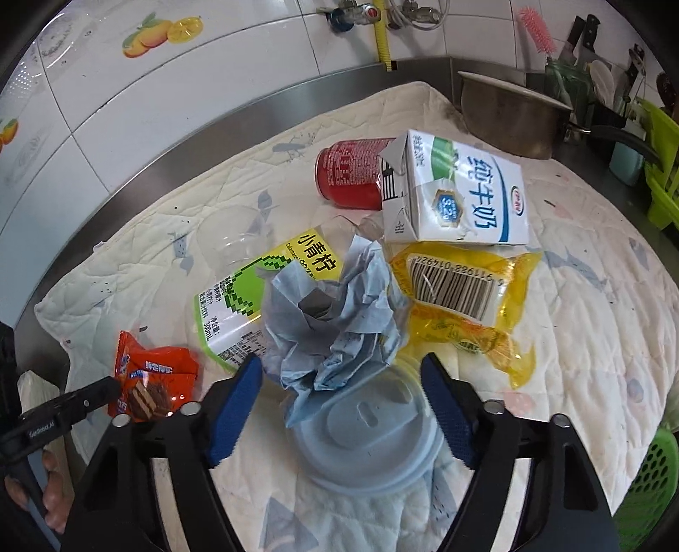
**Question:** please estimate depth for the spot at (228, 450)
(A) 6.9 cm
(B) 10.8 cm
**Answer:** A

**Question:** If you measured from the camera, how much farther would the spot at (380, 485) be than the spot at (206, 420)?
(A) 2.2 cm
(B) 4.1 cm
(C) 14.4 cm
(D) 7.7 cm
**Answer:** B

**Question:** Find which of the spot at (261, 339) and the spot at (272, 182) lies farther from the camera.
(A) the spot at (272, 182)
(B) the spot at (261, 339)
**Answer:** A

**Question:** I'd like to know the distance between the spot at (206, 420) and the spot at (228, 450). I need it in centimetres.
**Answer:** 1.4 cm.

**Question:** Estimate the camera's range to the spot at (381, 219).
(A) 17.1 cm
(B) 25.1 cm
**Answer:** A

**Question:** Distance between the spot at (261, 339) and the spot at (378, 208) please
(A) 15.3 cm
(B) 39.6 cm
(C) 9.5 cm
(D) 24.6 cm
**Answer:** A

